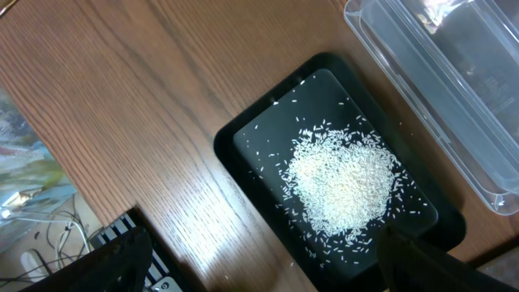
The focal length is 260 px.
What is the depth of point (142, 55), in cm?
37.1
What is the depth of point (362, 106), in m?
0.34
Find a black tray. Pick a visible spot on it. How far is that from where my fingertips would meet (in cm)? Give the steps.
Where the fingertips would meet: pixel (258, 239), depth ≈ 9.5 cm
Black tray: pixel (319, 94), depth ≈ 34.3 cm
Ahead = object depth - fingertip depth = 34.3 - 9.5 = 24.8 cm
Right of the fingertips ≈ 7.7 cm
Down from the fingertips ≈ -10.1 cm
Straight-line distance = √(ahead² + right² + down²) = √(24.8² + 7.7² + (-10.1)²) = 27.9 cm
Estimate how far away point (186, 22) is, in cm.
36.1
